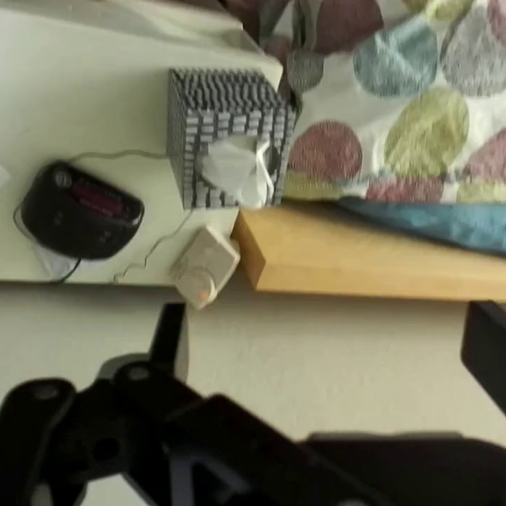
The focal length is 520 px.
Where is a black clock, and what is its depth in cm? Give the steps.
Pixel: (81, 211)
Endpoints: (28, 190), (129, 242)
Size in pixels = √((129 − 28)² + (242 − 190)²) = 114 px
Physical size ≈ 13.9 cm
Depth = focal length × physical size ÷ size in pixels = 520 × 13.9 ÷ 114 = 63.4 cm
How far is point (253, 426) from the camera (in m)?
0.09
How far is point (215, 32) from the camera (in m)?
0.71
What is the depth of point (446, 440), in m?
0.10
